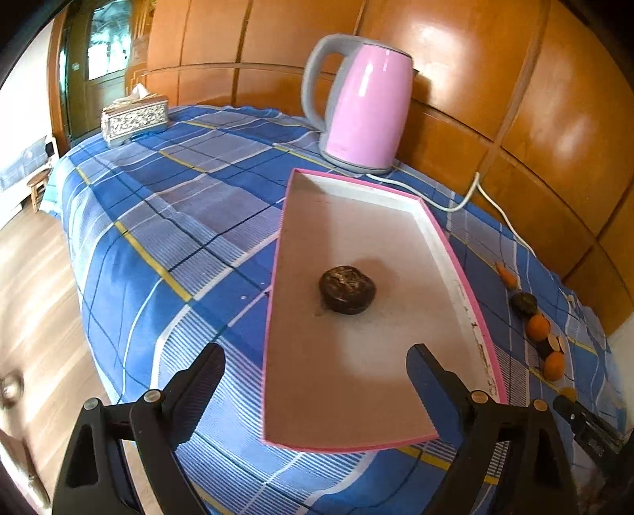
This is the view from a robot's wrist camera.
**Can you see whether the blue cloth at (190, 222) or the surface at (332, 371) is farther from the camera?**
The blue cloth at (190, 222) sits farther back.

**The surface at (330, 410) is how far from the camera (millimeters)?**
Looks like 142mm.

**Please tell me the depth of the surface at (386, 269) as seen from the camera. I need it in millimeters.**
Somewhere near 239mm.

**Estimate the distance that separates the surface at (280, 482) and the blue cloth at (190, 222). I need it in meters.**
Around 0.252m, point to point.

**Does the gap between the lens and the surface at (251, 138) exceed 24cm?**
Yes.

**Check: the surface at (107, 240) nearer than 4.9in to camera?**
No.

